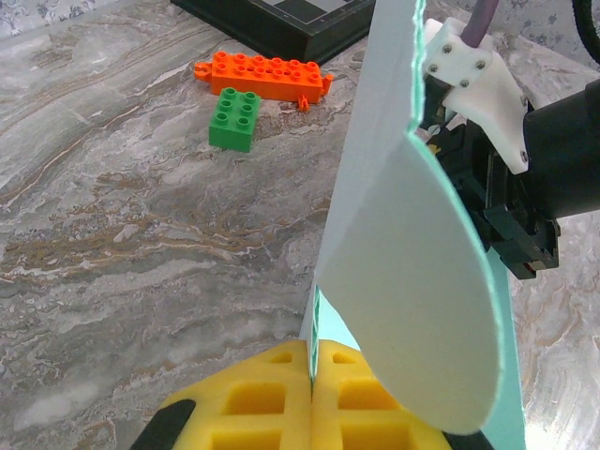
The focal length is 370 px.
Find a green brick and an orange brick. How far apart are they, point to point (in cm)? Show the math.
Green brick: pixel (236, 112), depth ≈ 28.2 cm
Orange brick: pixel (274, 79), depth ≈ 31.7 cm
Difference across the image ≈ 4.7 cm
Depth difference = 31.7 - 28.2 = 3.5 cm
Straight-line distance = √(difference across the image² + depth difference²) = √(4.7² + 3.5²) = 5.9 cm
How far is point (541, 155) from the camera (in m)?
0.169
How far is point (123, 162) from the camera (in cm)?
25.7
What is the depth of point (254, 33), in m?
0.363
